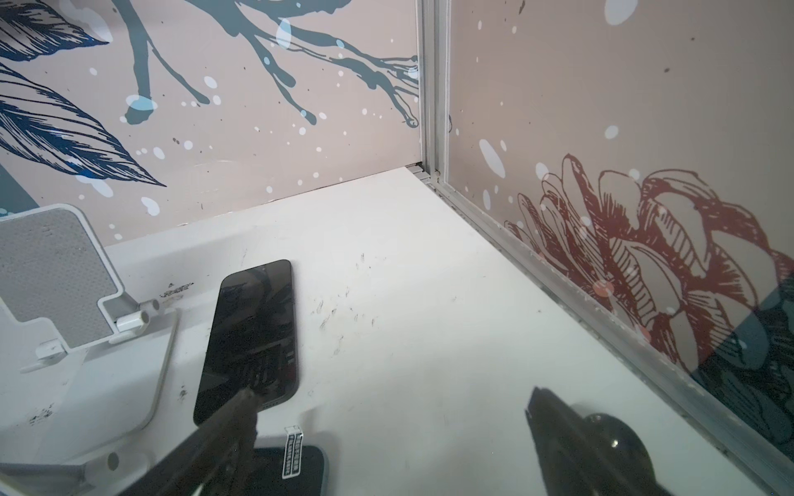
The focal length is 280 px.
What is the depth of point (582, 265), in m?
0.30
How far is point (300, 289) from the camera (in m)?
0.28
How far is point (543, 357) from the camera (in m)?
0.21
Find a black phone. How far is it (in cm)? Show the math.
Pixel: (252, 350)
Endpoints: (208, 343), (295, 340)
Size in the image = sqrt((295 - 208)^2 + (343 - 340)^2) = 87 px
True size ≈ 7.8 cm
Depth = focal length * true size / size in the image = 280 * 7.8 / 87 = 25.1 cm
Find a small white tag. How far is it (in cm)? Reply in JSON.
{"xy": [293, 448], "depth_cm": 16.9}
